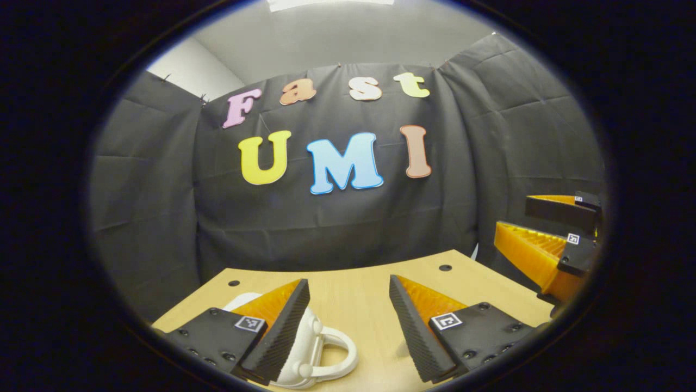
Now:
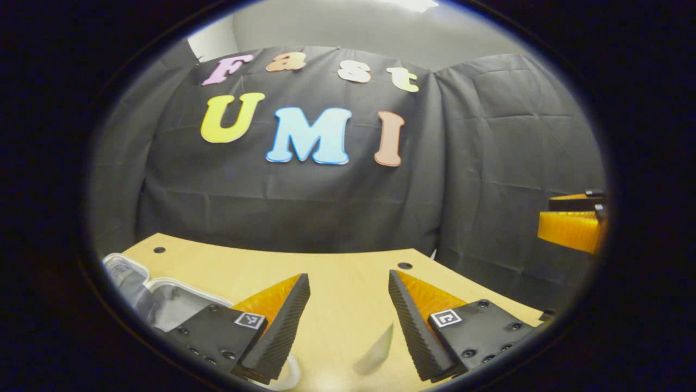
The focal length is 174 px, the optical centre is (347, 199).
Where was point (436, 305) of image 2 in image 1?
on the gripper
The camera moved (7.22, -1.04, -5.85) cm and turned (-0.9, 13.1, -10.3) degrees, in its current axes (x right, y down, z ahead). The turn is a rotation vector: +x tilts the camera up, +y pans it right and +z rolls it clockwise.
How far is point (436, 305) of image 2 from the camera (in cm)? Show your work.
Same point in image 1: it moves with the camera, so can't triangulate
Estimated depth ≈ 7.4 cm
